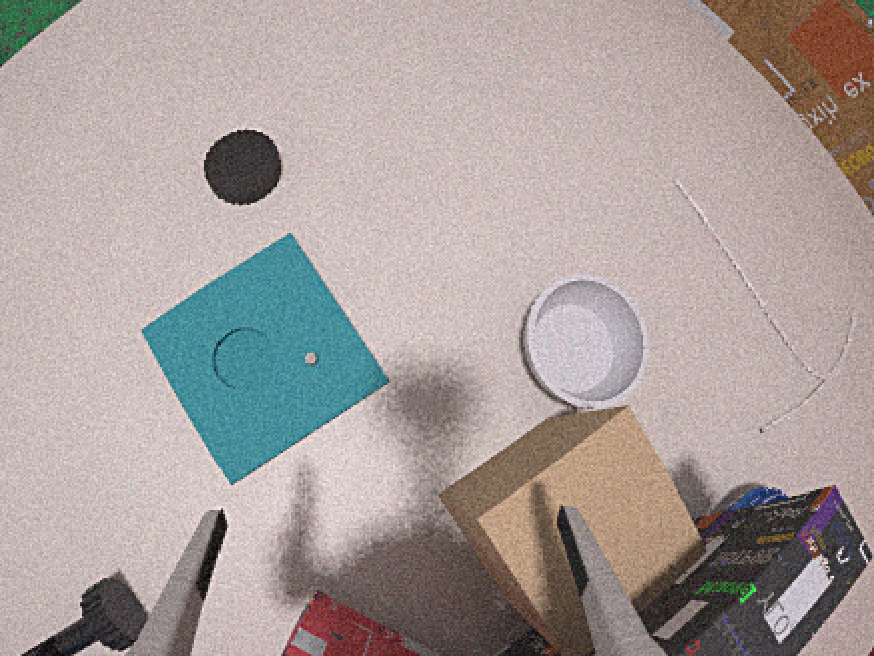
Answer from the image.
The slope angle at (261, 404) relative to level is 0°.
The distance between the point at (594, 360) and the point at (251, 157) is 22.4 cm.
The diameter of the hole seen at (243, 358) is 3.3 cm.
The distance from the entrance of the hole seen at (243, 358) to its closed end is 0.5 cm.
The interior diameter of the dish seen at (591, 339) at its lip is 6.4 cm.
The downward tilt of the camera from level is 74°.
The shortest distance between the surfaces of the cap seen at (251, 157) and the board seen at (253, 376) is 3.1 cm.
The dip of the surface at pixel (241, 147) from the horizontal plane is 0°.
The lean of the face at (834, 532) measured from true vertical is 76°.
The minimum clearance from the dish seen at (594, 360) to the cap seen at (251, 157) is 15.8 cm.
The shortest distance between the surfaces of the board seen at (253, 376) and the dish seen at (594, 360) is 7.1 cm.
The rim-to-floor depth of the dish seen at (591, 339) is 2.3 cm.
